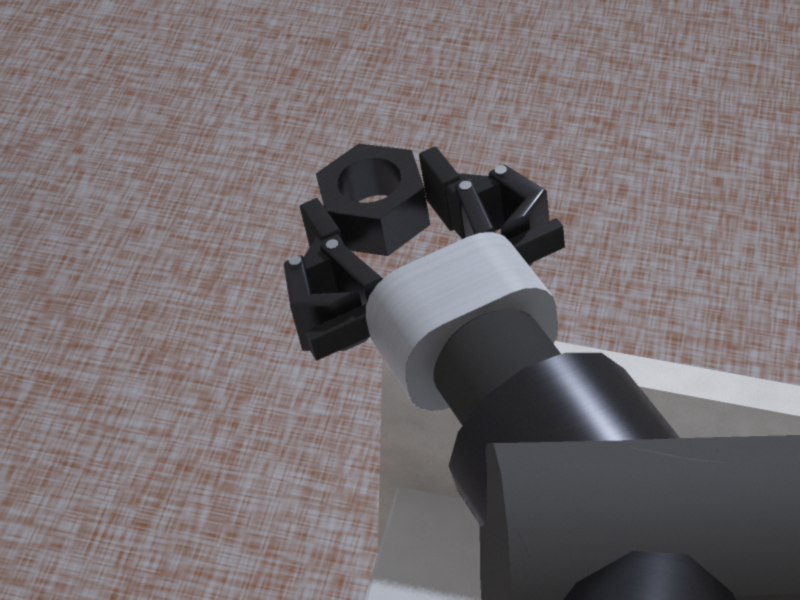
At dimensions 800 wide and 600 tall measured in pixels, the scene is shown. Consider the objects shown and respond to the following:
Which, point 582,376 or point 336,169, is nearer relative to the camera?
point 582,376

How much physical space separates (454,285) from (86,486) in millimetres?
1209

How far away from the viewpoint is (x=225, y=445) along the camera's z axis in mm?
1767

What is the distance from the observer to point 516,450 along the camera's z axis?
1.655 feet

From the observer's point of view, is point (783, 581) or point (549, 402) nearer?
point (783, 581)

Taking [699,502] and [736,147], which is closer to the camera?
[699,502]

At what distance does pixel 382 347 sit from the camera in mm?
596

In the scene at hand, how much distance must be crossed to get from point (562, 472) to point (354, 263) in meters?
0.147

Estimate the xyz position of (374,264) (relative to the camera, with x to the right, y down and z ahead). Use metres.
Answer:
(-0.030, -0.041, 1.957)

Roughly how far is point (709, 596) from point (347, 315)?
0.617 ft

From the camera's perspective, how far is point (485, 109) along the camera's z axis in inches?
84.84

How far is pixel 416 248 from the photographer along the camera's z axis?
1977mm

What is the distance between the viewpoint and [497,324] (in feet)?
1.871

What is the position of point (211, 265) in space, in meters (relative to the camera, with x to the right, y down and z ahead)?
(-0.219, -0.040, 1.950)

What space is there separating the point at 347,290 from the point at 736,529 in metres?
0.193

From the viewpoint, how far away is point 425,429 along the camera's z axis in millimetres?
907

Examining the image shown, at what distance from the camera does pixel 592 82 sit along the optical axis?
2.198m
